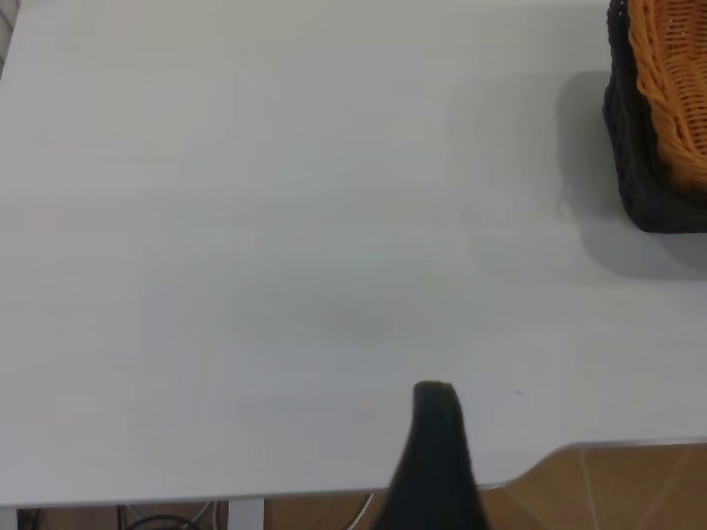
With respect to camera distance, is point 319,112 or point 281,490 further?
point 319,112

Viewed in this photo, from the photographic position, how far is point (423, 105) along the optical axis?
23.71 inches

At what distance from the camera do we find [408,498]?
0.087 metres

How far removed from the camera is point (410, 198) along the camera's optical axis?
22.06 inches

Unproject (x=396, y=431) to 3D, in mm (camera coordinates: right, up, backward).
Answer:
(25, -111, -475)

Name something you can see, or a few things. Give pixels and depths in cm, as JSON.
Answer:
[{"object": "wooden floor", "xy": [619, 486], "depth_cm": 127.7}]

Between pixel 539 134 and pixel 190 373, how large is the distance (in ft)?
1.158

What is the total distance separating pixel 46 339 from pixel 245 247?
0.523 ft

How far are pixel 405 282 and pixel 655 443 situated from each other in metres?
0.210

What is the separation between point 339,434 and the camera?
47.4 centimetres

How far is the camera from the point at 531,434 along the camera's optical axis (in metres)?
0.476

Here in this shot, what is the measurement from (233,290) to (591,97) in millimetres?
359

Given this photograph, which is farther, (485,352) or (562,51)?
(562,51)

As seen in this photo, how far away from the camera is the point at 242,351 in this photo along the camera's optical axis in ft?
1.641

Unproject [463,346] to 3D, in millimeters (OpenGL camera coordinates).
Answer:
(76, -55, -504)

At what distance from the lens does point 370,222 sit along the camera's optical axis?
549mm

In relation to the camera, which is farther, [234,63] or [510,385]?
[234,63]

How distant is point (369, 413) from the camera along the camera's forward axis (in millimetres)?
481
